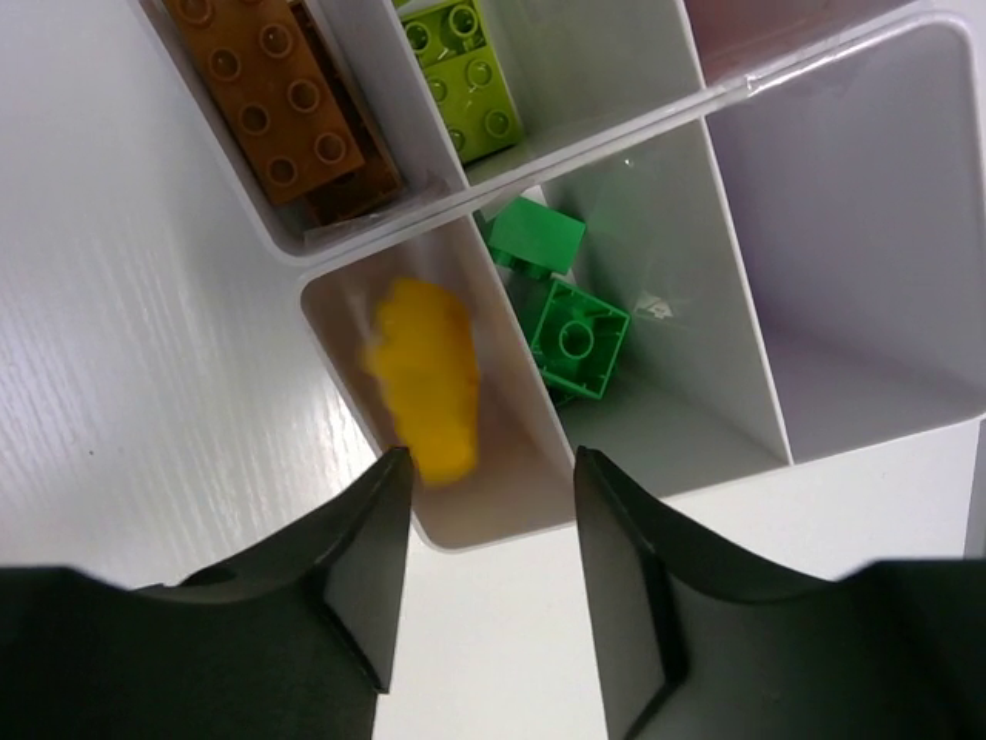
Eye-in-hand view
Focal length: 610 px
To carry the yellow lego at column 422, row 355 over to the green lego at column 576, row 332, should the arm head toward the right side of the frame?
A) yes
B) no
A
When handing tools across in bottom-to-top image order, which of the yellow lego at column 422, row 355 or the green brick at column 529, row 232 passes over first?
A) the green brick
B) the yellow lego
B
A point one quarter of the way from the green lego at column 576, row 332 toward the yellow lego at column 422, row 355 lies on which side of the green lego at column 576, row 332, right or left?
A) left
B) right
A
